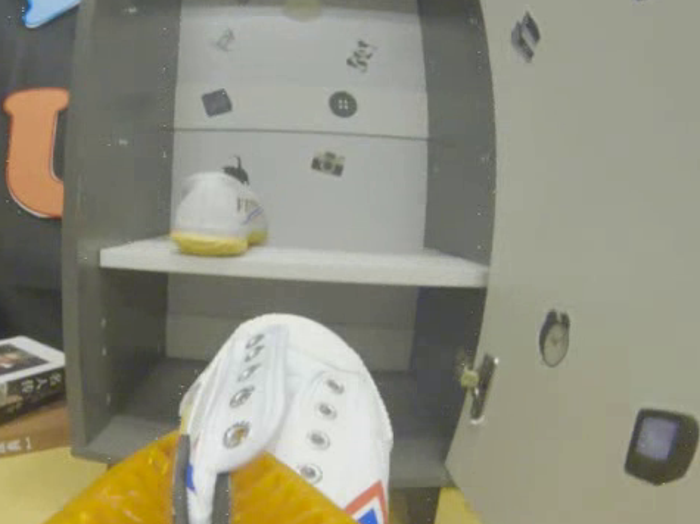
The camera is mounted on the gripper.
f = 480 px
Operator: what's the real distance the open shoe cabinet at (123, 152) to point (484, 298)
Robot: ~37.4 centimeters.
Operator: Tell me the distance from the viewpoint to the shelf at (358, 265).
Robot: ~40.4 centimeters.
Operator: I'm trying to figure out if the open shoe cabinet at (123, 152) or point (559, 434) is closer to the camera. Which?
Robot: Point (559, 434).
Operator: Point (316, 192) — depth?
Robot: ~62.6 centimeters.
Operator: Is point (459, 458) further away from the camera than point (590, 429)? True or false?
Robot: True.
